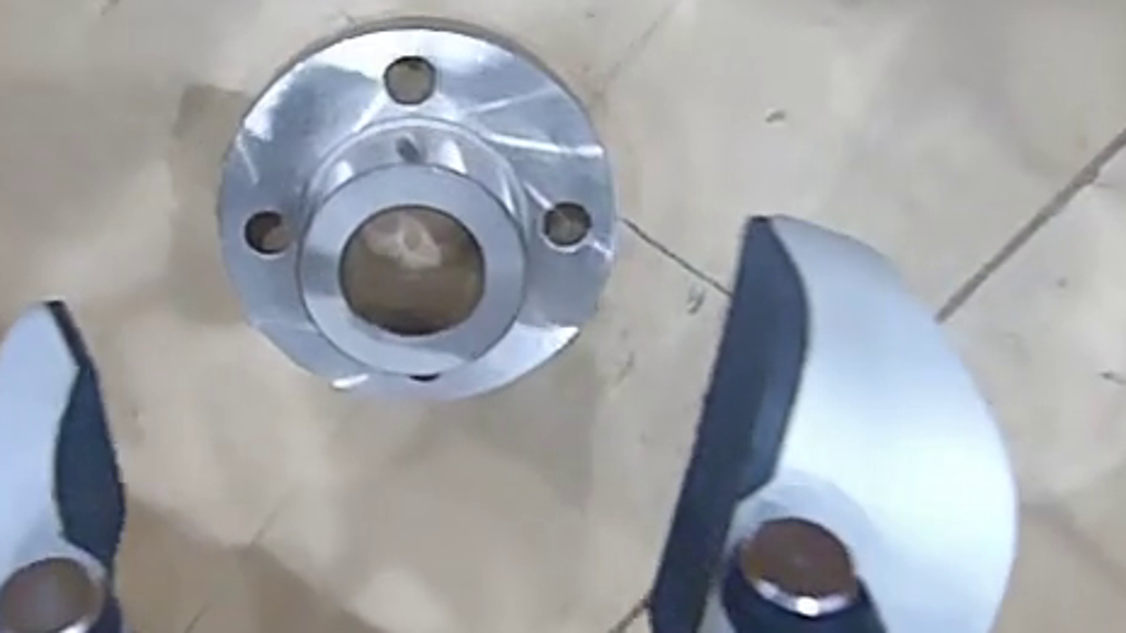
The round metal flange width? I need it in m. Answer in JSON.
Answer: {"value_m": 0.057}
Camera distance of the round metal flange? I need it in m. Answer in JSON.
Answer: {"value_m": 0.172}
